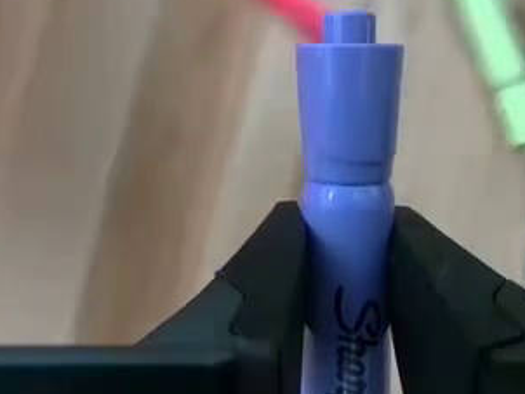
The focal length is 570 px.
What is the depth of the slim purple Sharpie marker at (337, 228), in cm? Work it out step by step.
Real size ≈ 1.4 cm
Opposite edges: (306, 228), (392, 228)
Size in the image = 392 − 306 = 86 px
Distance = focal length × real size / size in the image = 570 × 1.4 / 86 = 9.3 cm
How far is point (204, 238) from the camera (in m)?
0.228
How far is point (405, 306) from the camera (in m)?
0.083
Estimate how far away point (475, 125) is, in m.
0.237
